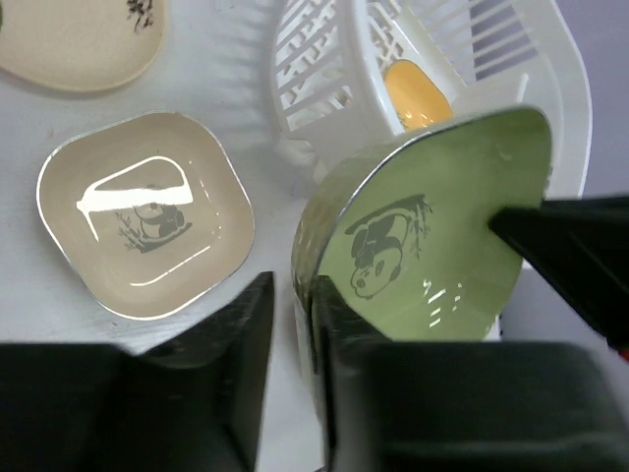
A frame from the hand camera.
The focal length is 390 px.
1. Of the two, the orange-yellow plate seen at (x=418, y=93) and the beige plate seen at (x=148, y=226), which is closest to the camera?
beige plate
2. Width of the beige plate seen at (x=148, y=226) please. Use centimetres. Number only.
14.9
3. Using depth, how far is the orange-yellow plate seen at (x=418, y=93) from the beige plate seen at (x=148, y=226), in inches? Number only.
14.2
